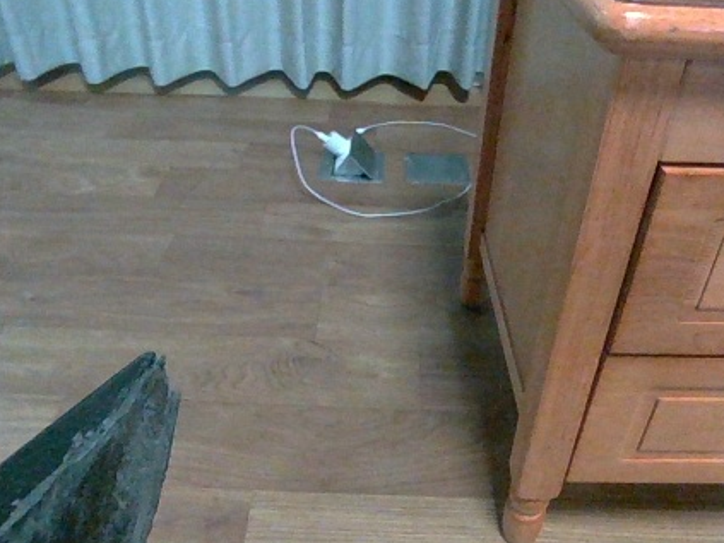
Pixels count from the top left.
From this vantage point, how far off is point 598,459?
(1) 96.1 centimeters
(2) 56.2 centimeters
(2)
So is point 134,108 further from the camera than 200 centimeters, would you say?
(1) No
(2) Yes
(1)
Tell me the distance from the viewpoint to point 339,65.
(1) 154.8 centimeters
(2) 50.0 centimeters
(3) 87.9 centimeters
(1)
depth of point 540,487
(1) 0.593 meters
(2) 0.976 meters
(1)
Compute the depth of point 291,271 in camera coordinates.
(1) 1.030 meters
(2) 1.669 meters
(1)
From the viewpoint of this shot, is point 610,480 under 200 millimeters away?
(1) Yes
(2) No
(2)
